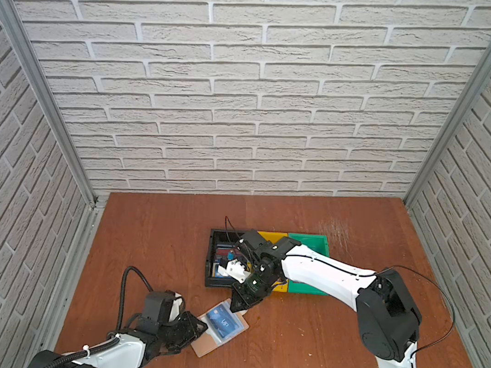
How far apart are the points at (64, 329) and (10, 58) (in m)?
0.712
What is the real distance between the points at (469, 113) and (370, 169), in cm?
32.2
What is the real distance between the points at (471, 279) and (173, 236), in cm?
91.3
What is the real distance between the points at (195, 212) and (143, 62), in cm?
50.7
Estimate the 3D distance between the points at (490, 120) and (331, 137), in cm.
42.0
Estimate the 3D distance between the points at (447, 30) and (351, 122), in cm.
31.6
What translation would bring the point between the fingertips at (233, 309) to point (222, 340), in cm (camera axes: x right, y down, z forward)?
-2.8, 8.4, 1.1
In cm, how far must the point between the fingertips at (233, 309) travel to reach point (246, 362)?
13.9
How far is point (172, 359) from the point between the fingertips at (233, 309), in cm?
20.3
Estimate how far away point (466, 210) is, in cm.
97.9
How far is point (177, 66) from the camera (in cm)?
91.2
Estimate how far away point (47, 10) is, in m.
0.804
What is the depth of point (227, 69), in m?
0.916
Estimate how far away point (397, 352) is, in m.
0.526
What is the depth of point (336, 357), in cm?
87.7
